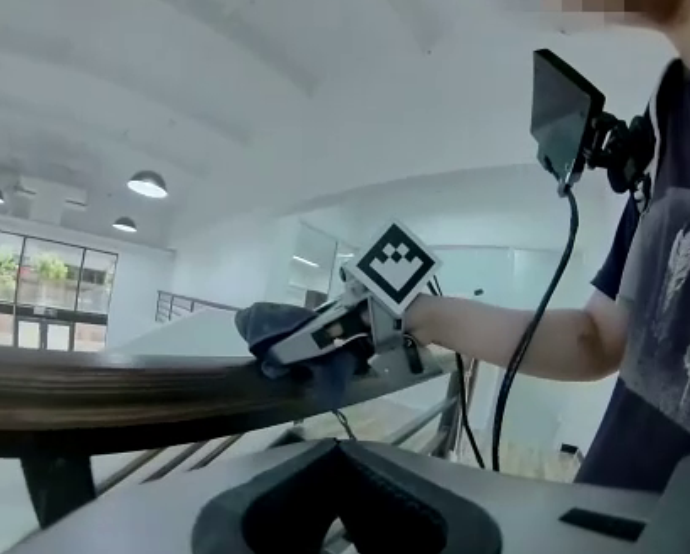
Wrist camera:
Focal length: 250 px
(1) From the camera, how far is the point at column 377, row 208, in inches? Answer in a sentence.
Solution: The z-distance from the camera to the point at column 377, row 208 is 167.0 inches.
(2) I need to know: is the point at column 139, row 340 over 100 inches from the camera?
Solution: No
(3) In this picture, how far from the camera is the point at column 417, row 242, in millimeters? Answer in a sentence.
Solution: From the viewpoint of this photo, the point at column 417, row 242 is 243 millimeters away.
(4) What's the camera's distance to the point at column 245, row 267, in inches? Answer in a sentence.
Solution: In camera coordinates, the point at column 245, row 267 has a depth of 134.1 inches.
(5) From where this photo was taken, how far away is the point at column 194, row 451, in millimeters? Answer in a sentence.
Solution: The distance from the camera to the point at column 194, row 451 is 1358 millimeters.
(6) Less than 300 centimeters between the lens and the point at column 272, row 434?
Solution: Yes
